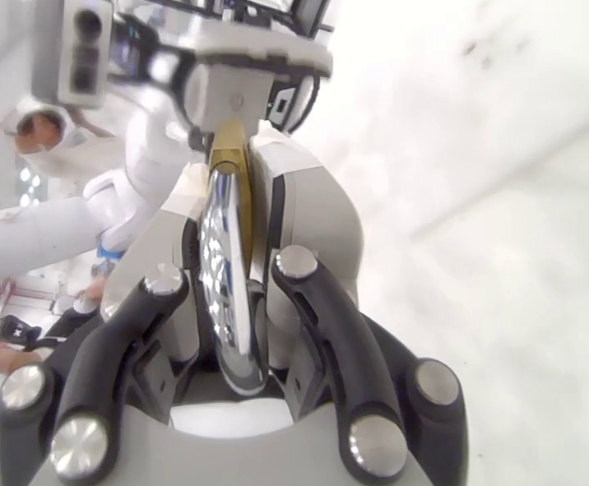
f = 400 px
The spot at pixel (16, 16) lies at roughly 3.93 m from the camera.
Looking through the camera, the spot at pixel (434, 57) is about 0.33 m away.
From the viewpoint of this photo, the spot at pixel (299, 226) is 0.10 m away.
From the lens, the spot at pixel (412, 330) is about 0.32 m away.
